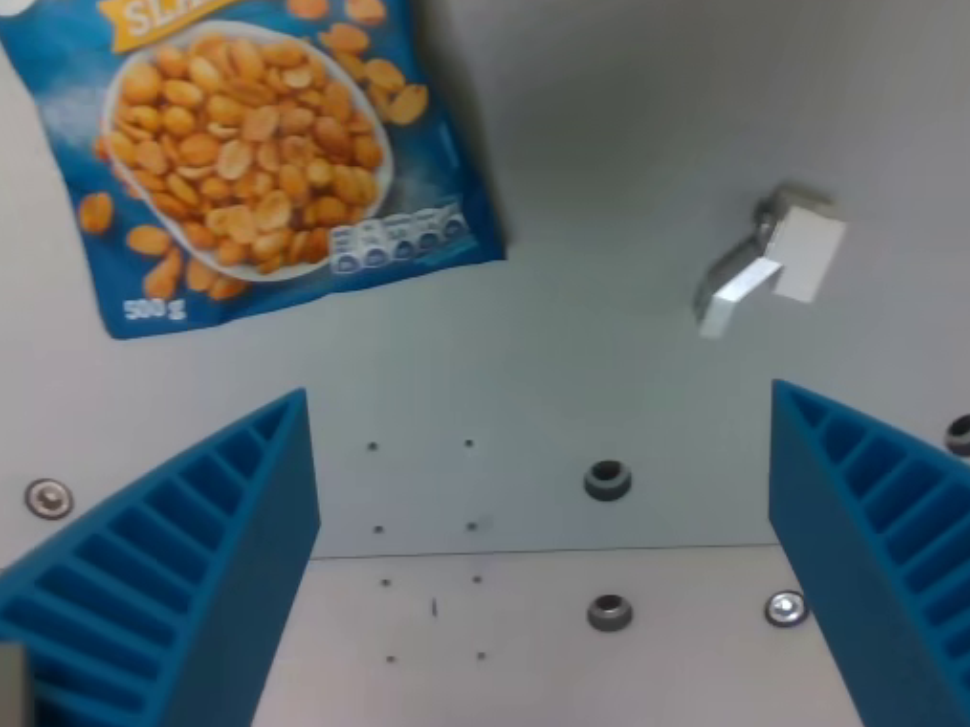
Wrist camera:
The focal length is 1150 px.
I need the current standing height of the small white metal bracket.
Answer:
2.3cm
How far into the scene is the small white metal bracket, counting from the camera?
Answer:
38.6cm
